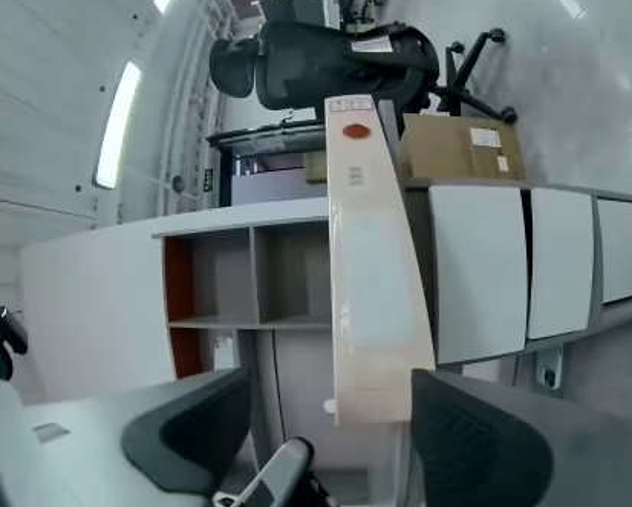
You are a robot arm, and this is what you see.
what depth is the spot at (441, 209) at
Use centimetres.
Looks like 22.7 centimetres.
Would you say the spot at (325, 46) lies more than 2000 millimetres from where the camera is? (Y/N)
N
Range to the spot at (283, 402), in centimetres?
65.8 centimetres from the camera.
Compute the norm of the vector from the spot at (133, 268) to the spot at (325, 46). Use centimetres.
roughly 114.5 centimetres
